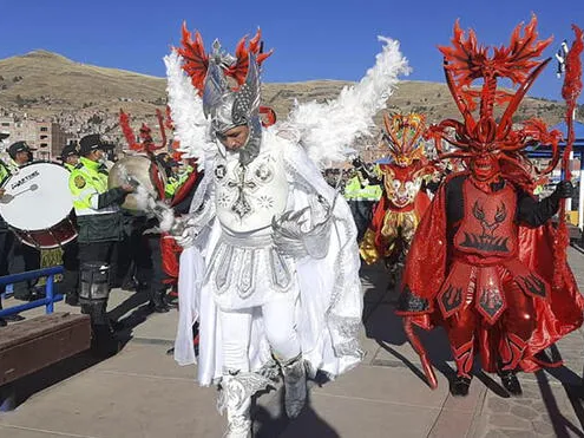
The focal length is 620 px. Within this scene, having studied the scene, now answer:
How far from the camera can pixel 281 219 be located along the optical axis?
3.51 meters

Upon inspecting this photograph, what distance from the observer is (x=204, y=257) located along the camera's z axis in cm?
404

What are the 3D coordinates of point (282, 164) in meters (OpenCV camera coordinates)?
(-0.06, -0.33, 3.74)

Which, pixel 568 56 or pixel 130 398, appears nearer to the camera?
pixel 568 56

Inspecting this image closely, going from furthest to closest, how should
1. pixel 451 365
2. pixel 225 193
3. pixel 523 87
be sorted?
pixel 451 365
pixel 523 87
pixel 225 193

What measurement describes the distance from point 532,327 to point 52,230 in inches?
190

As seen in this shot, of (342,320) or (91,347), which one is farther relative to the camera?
(91,347)

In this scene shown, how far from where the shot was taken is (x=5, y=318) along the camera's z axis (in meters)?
6.87

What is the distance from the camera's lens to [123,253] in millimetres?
8589

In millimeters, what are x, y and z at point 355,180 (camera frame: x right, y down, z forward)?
(1494, -913, 14492)

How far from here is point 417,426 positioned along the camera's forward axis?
13.7ft

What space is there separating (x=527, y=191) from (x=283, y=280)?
86.2 inches

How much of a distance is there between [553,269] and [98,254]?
5042 millimetres

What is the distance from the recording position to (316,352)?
13.0 feet

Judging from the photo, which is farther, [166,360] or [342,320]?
[166,360]

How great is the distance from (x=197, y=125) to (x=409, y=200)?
196 inches

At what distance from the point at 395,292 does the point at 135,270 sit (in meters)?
3.93

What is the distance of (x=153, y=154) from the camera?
23.4 feet

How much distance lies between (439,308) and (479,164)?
118 cm

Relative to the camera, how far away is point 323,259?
12.4 ft

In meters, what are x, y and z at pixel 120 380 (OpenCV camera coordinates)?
(-1.39, 1.31, 5.09)

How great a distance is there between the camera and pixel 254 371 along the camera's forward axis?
4007 mm

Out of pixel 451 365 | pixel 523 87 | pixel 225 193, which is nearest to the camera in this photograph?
pixel 225 193
